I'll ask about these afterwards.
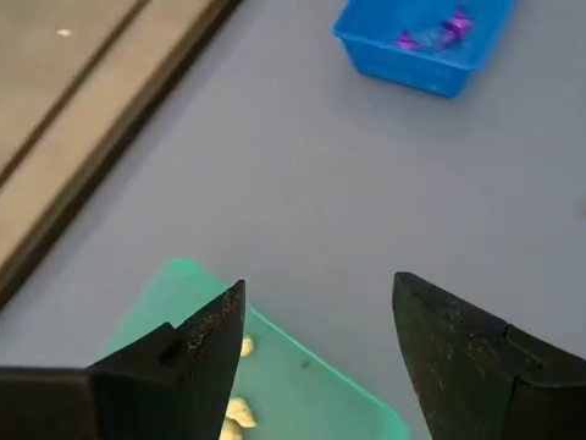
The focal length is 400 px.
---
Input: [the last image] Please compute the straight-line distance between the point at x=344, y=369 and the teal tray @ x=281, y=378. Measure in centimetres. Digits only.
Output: 4.6
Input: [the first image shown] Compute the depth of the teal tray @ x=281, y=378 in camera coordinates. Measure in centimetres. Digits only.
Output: 28.6
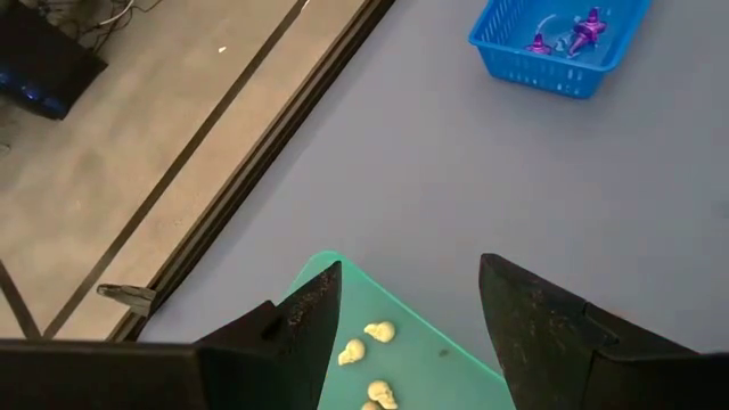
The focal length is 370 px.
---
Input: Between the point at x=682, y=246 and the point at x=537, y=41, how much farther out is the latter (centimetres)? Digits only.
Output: 8.6
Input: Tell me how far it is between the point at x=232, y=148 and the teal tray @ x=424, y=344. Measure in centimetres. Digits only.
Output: 147.7
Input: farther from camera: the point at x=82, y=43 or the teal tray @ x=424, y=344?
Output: point at x=82, y=43
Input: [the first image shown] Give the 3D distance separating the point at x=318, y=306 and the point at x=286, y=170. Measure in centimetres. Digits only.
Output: 11.8
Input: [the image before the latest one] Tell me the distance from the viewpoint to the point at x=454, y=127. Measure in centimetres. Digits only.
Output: 32.3
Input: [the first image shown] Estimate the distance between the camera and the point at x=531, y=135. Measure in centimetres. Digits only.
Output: 30.9
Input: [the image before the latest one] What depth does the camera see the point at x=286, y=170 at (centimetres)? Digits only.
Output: 34.1
